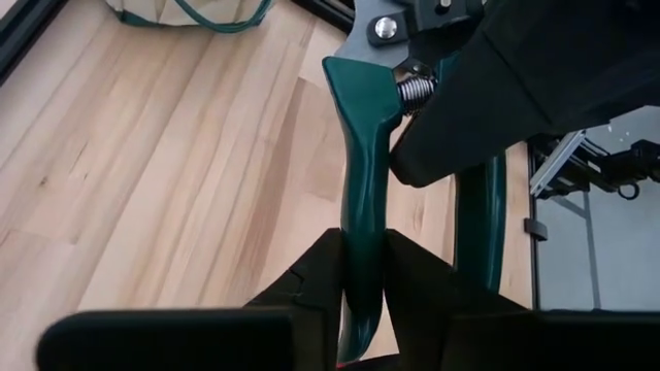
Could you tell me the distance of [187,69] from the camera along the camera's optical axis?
37.9cm

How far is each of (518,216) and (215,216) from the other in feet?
1.663

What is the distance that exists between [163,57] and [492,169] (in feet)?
1.280

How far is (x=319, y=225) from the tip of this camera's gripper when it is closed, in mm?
293

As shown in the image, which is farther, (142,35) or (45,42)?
(142,35)

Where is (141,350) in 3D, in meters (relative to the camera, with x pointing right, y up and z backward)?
(-0.021, -0.018, -0.036)

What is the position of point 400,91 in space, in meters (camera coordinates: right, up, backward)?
(0.018, 0.026, -0.091)

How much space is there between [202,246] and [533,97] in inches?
12.71

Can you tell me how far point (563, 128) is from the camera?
0.083m

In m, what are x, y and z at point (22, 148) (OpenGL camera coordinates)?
(-0.272, 0.035, -0.289)

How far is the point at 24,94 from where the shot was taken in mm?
301

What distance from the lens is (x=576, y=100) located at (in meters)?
0.076

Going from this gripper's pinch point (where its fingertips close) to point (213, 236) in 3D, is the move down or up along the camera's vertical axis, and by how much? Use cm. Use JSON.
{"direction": "down", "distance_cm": 3.0}

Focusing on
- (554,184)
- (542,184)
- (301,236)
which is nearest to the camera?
(301,236)

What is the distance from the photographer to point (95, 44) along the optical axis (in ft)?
1.117

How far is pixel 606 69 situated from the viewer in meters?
0.073

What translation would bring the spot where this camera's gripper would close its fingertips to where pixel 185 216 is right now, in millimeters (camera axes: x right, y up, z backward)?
(-159, -10, -225)

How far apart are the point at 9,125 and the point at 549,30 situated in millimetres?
396

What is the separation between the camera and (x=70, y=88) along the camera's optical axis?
319 millimetres

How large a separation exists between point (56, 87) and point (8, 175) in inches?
3.66

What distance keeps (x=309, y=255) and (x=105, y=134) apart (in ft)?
1.077

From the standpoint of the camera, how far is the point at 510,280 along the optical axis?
528mm

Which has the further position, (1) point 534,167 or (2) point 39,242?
(1) point 534,167

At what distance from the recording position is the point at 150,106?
34.9 centimetres

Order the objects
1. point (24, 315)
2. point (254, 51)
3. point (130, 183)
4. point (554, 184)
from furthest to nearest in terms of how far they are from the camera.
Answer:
point (554, 184) → point (254, 51) → point (130, 183) → point (24, 315)

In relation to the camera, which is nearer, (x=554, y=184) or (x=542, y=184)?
(x=542, y=184)

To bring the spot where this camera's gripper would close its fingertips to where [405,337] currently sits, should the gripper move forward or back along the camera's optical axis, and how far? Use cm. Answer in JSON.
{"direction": "back", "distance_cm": 3.0}
